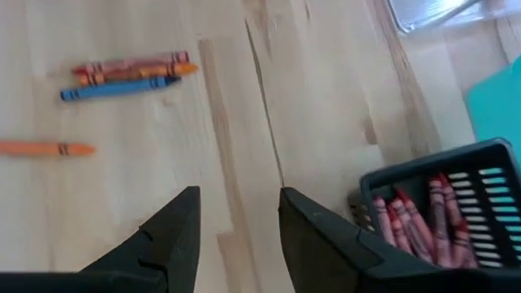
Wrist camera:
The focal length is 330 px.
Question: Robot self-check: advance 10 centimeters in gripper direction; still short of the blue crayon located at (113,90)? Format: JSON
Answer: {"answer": true}

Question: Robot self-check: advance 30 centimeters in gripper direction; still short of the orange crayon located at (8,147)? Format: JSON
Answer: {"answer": false}

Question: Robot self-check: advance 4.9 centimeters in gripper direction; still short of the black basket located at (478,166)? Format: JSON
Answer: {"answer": true}

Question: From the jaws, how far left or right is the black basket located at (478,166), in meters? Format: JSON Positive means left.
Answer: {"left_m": -0.181}

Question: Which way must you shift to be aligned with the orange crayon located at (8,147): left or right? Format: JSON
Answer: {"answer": "left"}

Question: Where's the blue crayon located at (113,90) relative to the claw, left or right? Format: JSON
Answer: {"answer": "left"}

